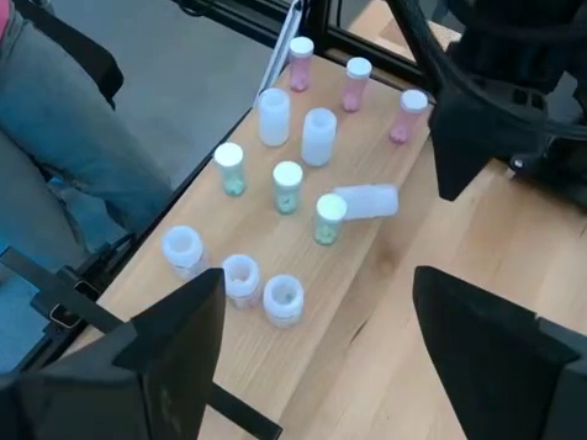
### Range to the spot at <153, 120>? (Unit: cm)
I'd estimate 161.0 cm.

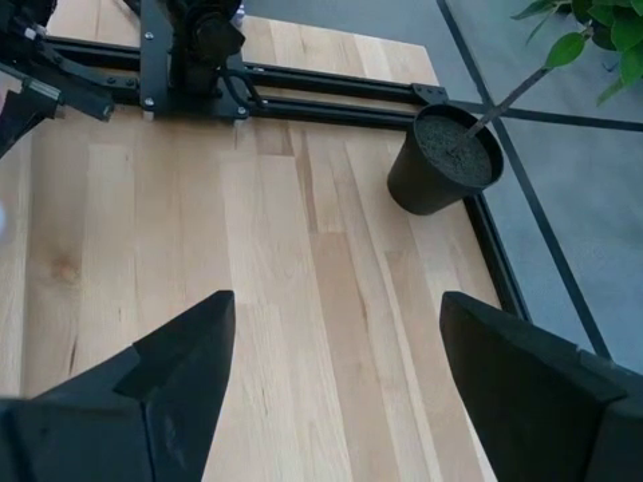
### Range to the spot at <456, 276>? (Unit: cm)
I'd estimate 55.9 cm.

